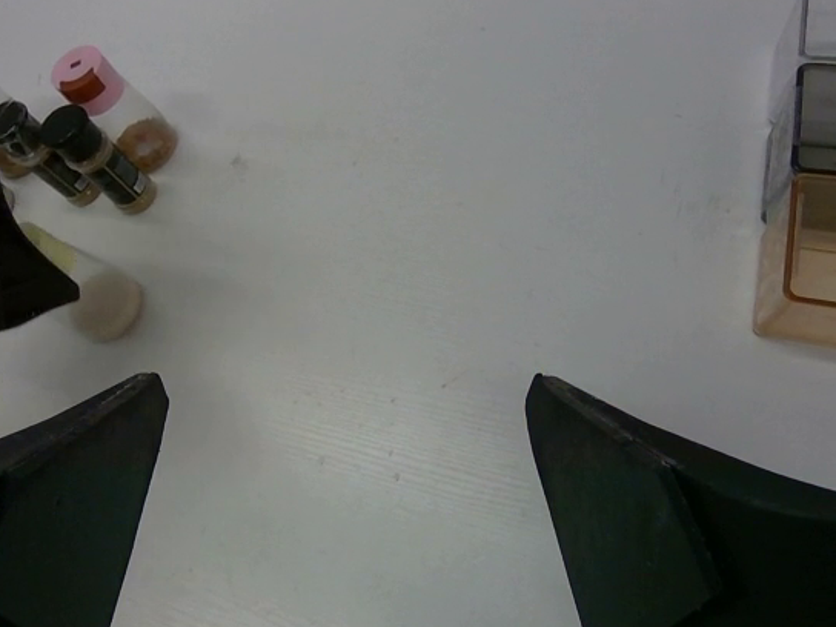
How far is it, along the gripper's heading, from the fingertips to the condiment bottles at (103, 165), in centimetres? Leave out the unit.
31.6
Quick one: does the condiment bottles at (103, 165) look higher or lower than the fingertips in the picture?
higher
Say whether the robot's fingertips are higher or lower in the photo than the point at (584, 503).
higher
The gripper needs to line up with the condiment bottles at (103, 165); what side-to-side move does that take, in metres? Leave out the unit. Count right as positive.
-0.193
